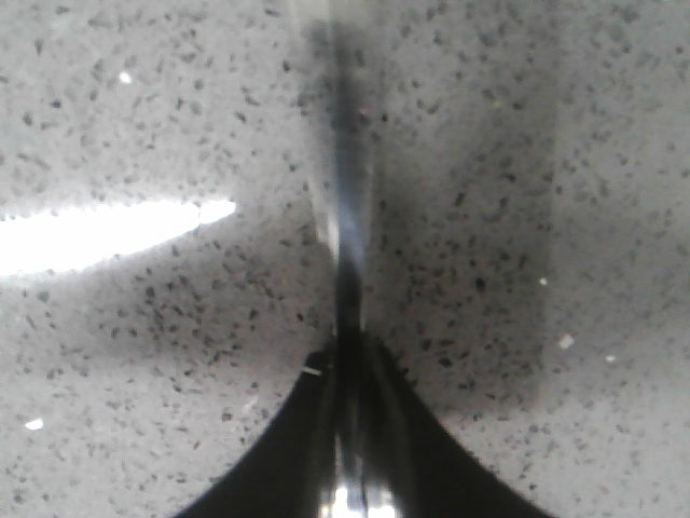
What's the spatial distance between the spot at pixel [686, 206] and the spot at pixel [544, 50]? Give it in centimeters. Tell me briefly. 4.9 centimetres
From this vantage point, how far off is the spot at pixel [686, 206]? Give it in centimeters. Answer in a sentence. The spot at pixel [686, 206] sits about 11.9 centimetres away.
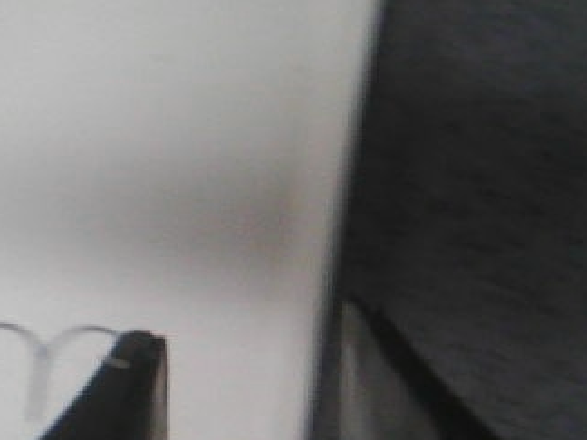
What's the spatial distance between the spot at pixel [453, 207] and the spot at pixel [6, 306]? Give it in centimeters. Tell me briefly. 10.8 centimetres
From this vantage point, how far off is the spot at pixel [453, 207]? Give it in centimeters. Answer in a sentence. The spot at pixel [453, 207] sits about 21.7 centimetres away.
